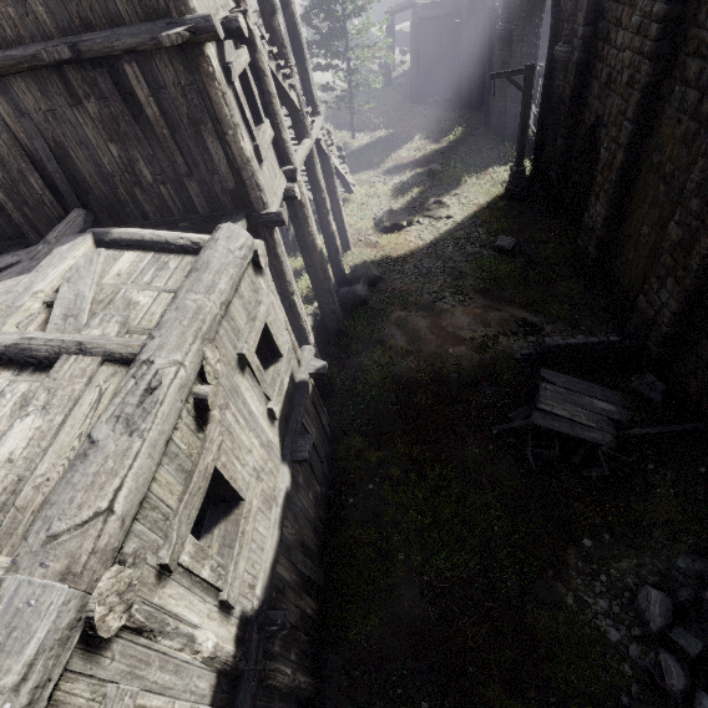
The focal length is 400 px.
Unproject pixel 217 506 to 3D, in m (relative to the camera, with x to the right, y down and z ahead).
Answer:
(-1.61, 1.80, 4.84)

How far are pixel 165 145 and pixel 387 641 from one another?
29.5ft

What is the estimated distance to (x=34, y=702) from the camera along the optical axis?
2302 mm

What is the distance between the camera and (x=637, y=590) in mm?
6878

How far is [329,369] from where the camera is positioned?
11437 mm

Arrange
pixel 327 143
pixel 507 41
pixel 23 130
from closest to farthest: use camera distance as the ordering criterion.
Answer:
pixel 23 130, pixel 327 143, pixel 507 41

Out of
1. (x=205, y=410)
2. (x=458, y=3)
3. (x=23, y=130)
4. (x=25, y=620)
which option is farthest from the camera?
(x=458, y=3)

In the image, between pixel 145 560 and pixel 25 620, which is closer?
pixel 25 620

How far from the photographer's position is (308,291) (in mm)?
13289

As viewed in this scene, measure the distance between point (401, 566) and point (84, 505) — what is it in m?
6.04

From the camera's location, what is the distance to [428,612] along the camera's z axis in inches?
269

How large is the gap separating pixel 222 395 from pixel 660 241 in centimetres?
1065

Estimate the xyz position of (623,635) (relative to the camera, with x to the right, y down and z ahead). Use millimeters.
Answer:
(4275, 4431, 6296)

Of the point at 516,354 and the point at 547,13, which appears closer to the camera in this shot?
the point at 516,354

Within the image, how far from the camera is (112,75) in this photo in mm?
6049

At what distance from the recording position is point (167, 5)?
5.44 meters

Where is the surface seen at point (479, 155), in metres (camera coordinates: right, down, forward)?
(6.51, -10.31, 20.14)

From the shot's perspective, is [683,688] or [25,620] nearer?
[25,620]

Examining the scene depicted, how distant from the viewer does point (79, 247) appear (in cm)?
548

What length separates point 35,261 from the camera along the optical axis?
6358 mm

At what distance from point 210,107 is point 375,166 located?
16435 millimetres

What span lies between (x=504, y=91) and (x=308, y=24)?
34.9ft

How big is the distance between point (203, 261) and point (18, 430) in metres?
2.44
